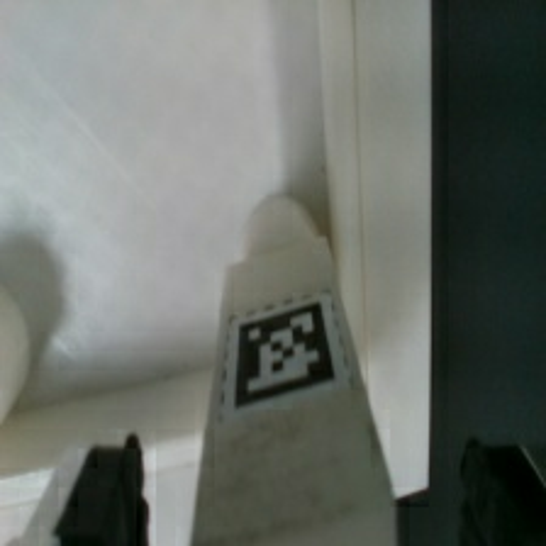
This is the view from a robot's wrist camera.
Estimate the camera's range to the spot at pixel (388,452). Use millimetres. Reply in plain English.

Looks like 134 millimetres.

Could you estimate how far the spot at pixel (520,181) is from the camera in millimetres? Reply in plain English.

Its depth is about 144 millimetres.

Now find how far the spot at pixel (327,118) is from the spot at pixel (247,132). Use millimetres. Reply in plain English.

About 29 millimetres apart.

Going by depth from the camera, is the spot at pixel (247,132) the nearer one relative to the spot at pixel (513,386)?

yes

